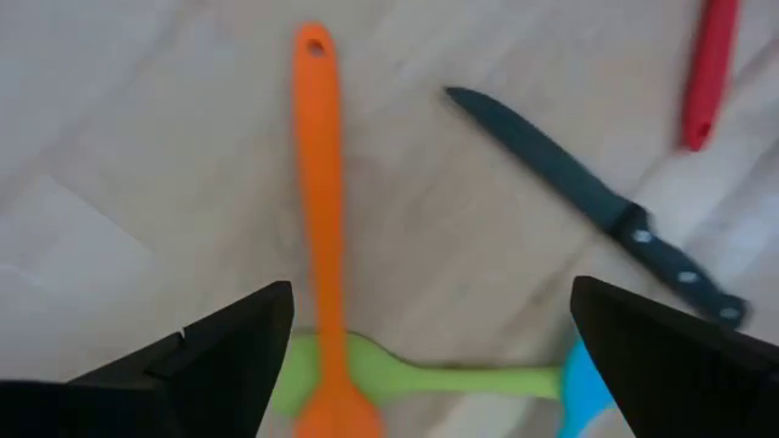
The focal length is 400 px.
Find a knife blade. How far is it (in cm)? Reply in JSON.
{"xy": [621, 218], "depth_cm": 18.9}
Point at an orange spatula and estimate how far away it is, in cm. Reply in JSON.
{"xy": [338, 415], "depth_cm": 17.3}
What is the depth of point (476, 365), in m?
0.195
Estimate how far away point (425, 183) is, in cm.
17.0
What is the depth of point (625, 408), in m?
0.086
